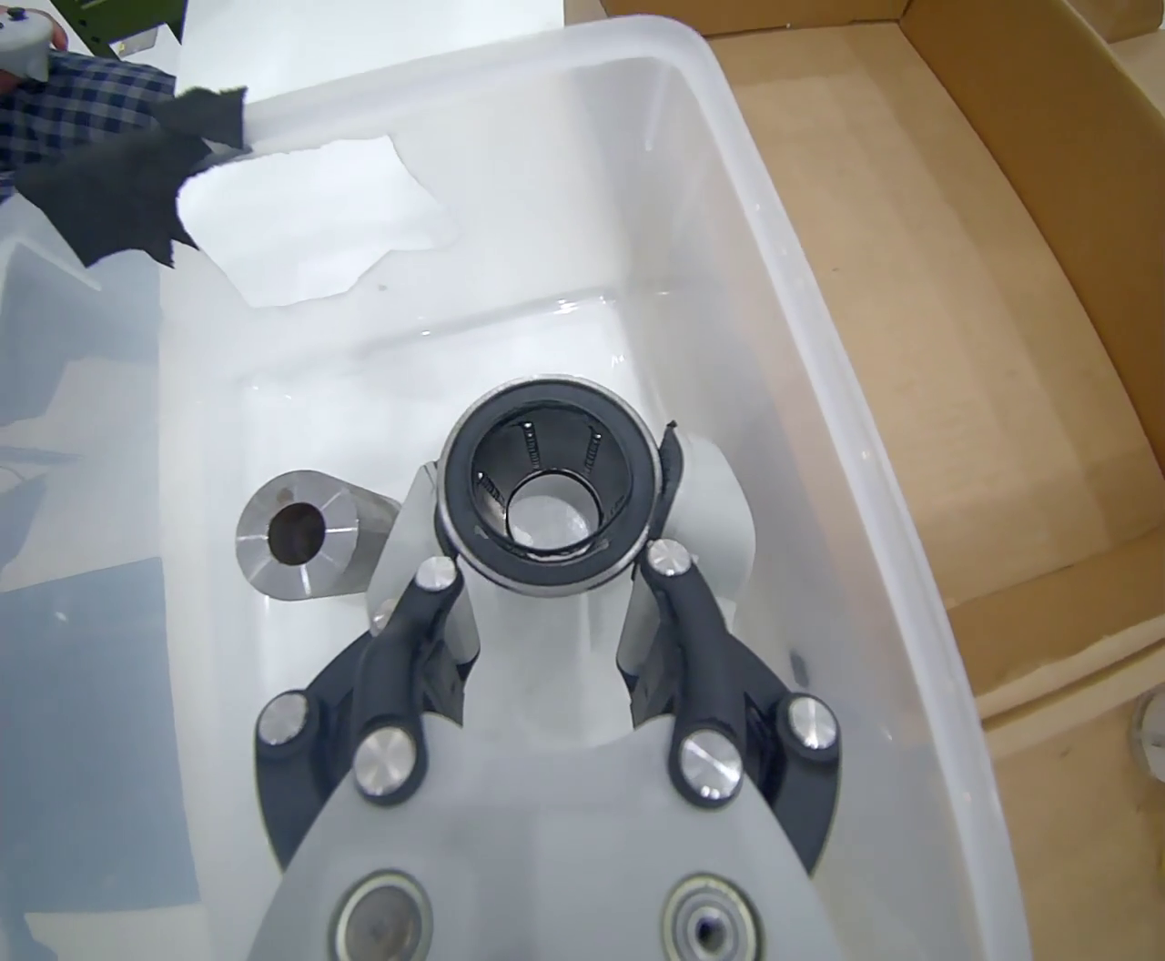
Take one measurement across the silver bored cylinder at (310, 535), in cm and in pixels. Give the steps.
Real size ≈ 3.7 cm
Endpoints: (286, 600), (333, 477)
Size in pixels = √((333 − 286)² + (600 − 477)²) = 132 px
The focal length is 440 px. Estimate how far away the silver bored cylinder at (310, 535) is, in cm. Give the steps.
Distance from the camera = focal length × real size / size in pixels = 440 × 3.7 / 132 = 12.3 cm
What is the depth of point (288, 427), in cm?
18.8
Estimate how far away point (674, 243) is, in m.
0.13
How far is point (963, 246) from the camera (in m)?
0.19
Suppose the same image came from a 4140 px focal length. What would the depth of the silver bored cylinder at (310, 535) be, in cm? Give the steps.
Distance from the camera = focal length × real size / size in pixels = 4140 × 3.7 / 132 = 116.0 cm
